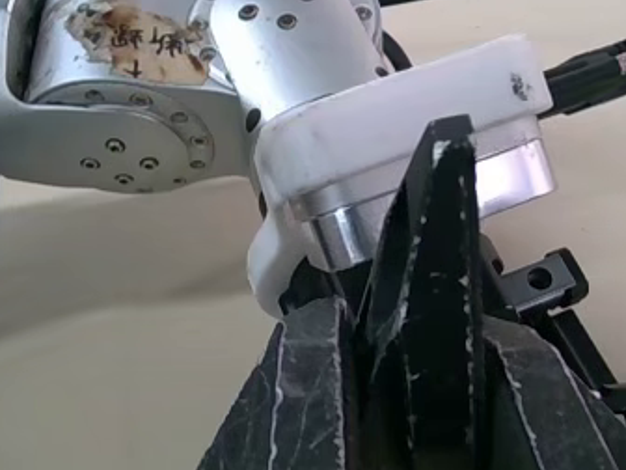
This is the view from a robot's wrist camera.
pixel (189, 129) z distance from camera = 8.4 inches.
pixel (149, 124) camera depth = 8.2 inches.
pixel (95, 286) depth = 10.4 inches.
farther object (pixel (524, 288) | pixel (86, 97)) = Pixel (86, 97).
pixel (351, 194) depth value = 4.8 inches.
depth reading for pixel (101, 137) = 8.4 inches.
